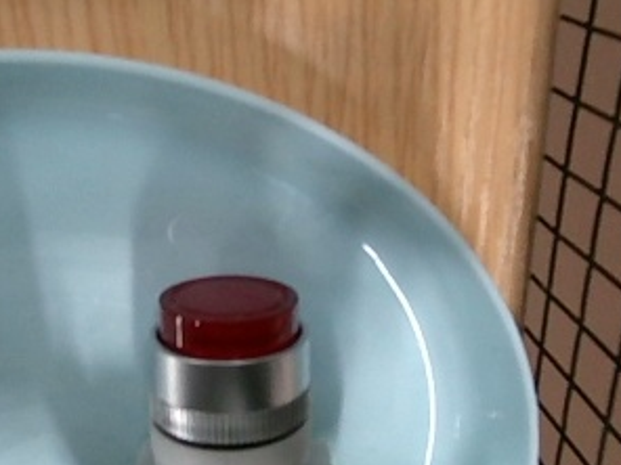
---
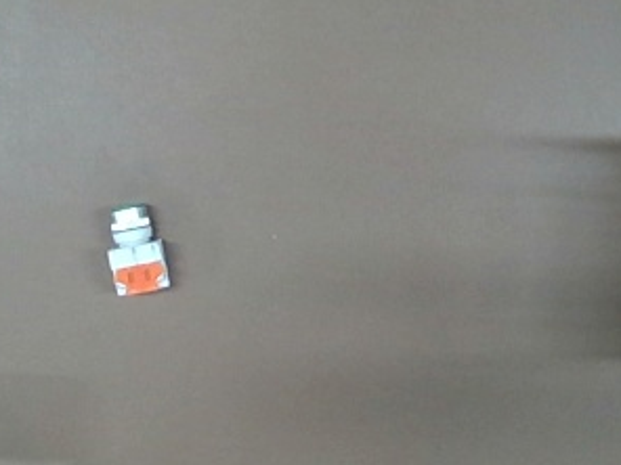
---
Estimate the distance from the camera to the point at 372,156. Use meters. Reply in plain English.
About 0.611 m.
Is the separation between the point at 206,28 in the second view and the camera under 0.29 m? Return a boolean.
false
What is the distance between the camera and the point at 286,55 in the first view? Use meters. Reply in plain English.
About 0.135 m.
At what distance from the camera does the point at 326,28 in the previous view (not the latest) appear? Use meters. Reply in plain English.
It's roughly 0.135 m from the lens.
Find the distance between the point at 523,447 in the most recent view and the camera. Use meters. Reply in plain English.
About 0.639 m.
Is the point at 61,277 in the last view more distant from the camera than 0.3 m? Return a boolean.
true
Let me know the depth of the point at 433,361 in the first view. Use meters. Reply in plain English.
It's 0.156 m away.
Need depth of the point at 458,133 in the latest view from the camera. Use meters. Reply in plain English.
Close to 0.617 m.
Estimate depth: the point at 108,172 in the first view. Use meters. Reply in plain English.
Maybe 0.130 m.
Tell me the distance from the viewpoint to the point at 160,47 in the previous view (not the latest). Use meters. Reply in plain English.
The point at 160,47 in the previous view (not the latest) sits about 0.130 m away.
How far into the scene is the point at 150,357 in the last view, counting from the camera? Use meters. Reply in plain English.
I'd say 0.604 m.
